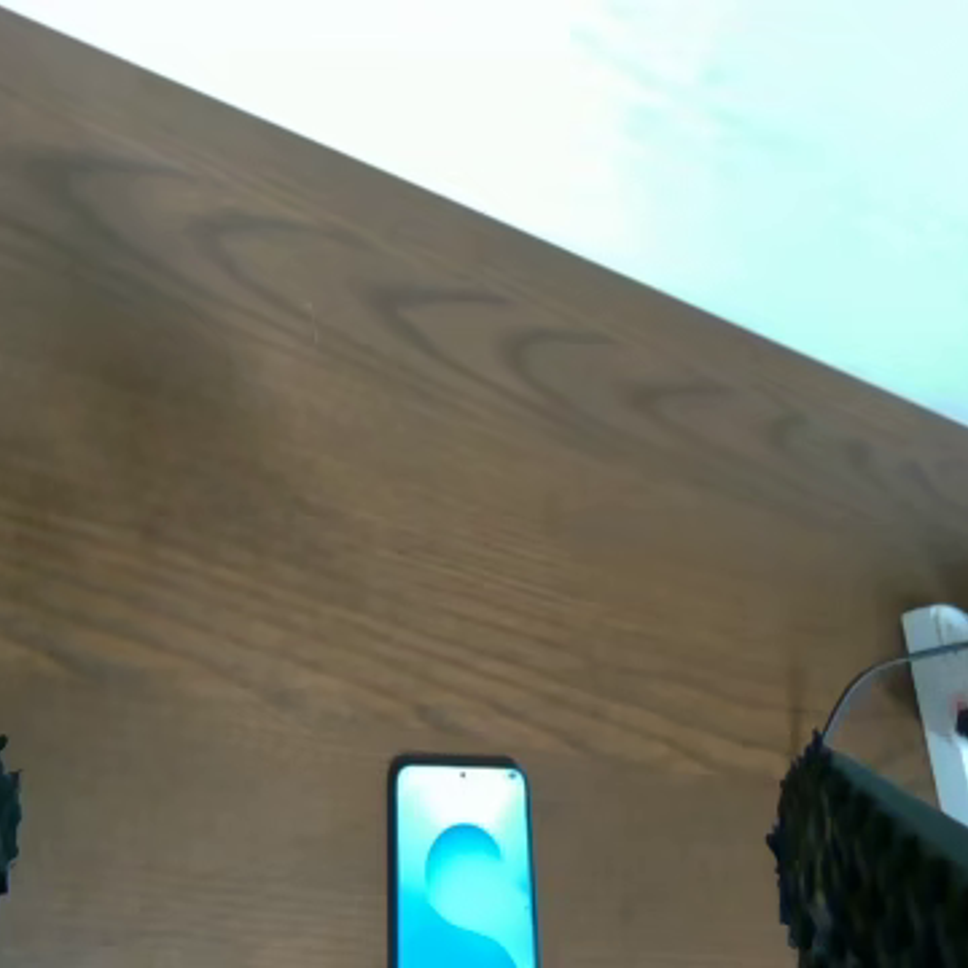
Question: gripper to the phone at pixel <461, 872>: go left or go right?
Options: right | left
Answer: right

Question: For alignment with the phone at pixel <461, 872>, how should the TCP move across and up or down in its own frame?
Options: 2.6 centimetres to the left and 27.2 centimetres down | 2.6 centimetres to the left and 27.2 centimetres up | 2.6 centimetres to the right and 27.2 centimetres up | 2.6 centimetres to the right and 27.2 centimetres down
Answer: 2.6 centimetres to the right and 27.2 centimetres down

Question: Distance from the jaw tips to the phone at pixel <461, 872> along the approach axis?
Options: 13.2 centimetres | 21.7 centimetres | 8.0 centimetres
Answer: 21.7 centimetres

